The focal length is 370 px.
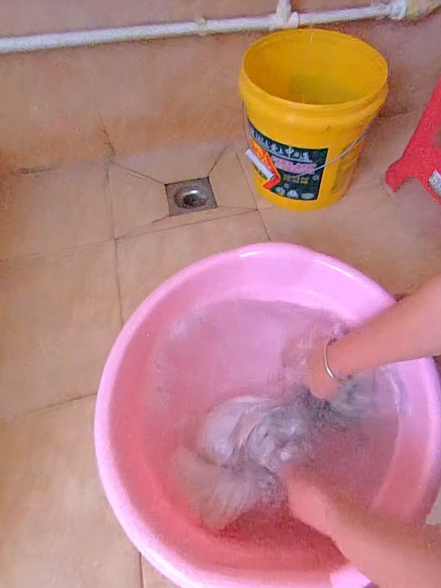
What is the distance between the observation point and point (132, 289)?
0.721 metres

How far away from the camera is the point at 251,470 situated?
46.4 centimetres

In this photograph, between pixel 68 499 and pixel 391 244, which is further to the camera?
pixel 391 244

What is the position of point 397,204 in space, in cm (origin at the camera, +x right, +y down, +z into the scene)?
(40.9, -20.7, 78.0)

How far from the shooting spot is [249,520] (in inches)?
16.53

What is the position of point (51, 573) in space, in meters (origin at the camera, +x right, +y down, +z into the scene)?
(-0.197, 0.331, 0.519)

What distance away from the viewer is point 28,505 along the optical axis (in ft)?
1.832

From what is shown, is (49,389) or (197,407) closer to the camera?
(197,407)

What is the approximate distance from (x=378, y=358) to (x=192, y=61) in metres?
0.675

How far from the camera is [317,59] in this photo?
0.682 metres

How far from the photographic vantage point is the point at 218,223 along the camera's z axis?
0.762 meters

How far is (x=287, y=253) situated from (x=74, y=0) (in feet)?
1.877

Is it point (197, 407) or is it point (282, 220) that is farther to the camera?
point (282, 220)

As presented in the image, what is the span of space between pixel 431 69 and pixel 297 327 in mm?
776

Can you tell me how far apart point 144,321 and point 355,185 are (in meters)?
0.582

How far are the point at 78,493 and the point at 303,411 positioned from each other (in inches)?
12.72

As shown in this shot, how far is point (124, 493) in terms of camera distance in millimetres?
410

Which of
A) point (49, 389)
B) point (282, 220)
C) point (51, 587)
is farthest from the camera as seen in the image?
point (282, 220)

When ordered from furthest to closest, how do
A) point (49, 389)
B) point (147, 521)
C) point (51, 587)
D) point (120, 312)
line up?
point (120, 312) → point (49, 389) → point (51, 587) → point (147, 521)

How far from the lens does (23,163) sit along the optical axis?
31.82 inches

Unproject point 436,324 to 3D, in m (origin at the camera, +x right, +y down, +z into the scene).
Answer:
(0.222, 0.030, 0.355)

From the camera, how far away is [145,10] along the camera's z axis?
0.668 metres

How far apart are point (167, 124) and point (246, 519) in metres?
0.759
